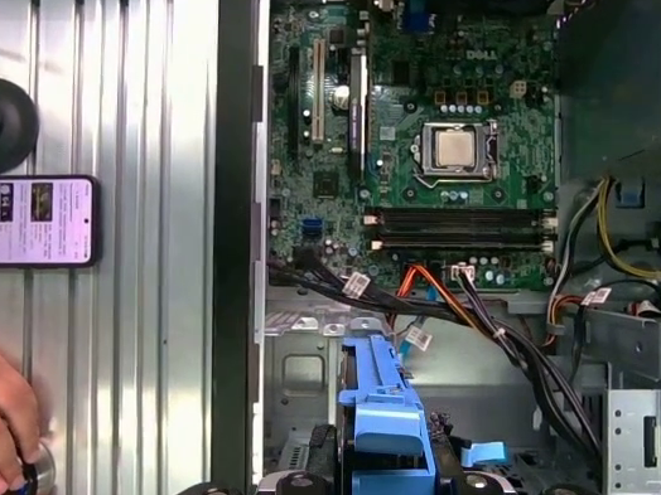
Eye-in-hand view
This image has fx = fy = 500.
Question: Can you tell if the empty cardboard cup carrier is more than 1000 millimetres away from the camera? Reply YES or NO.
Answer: not visible

Question: Range to pixel <241, 362> (millimetres)? Leave out the unit.
Answer: 264

Question: Based on this photo, what's the distance between pixel <567, 256> and the phone @ <23, 221> (millimetres)? Leave out the unit.
Answer: 466

